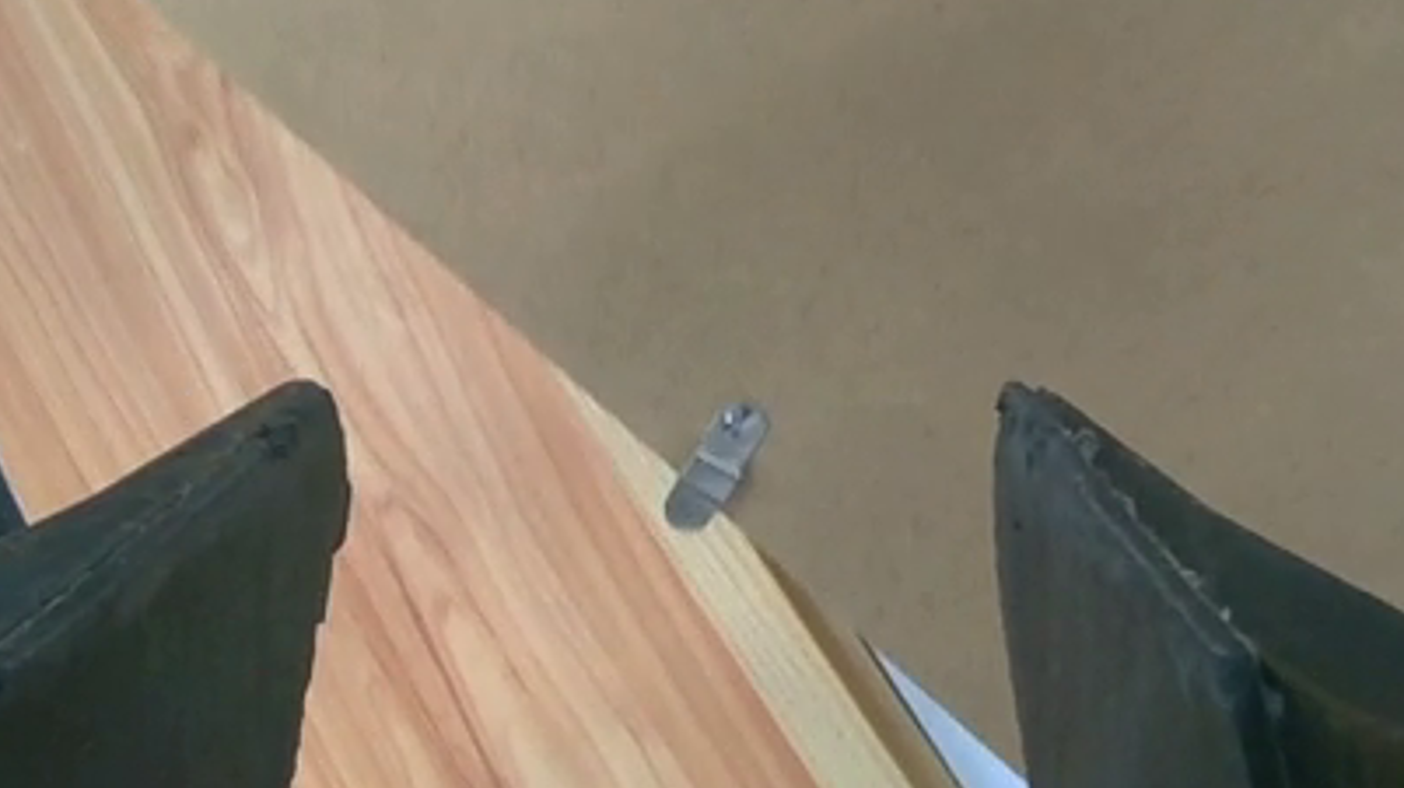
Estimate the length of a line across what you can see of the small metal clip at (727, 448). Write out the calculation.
Real span ≈ 2.2 cm
Endpoints: (682, 527), (752, 406)
Span in pixels = √((752 - 682)² + (527 - 406)²) = 140 px
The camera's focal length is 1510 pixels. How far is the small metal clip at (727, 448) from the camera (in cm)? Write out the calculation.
Distance from the camera = focal length · real span / span in pixels = 1510 · 2.2 / 140 = 23.7 cm
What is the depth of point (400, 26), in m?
0.210
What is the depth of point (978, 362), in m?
0.221
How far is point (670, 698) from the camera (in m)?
0.304
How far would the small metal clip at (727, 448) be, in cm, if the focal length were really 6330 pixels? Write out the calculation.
Distance from the camera = focal length · real span / span in pixels = 6330 · 2.2 / 140 = 99.5 cm
